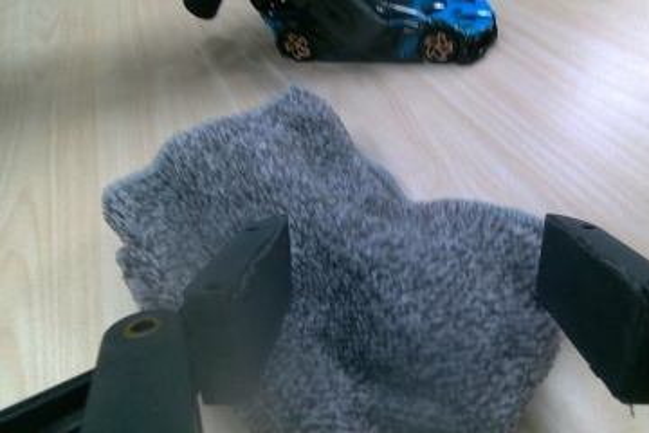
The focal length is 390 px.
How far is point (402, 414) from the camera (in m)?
0.090
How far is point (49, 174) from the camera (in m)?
0.211
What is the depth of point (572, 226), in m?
0.088
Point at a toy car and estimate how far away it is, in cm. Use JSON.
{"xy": [399, 31], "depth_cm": 23.0}
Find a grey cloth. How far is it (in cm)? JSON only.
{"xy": [415, 350], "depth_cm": 9.3}
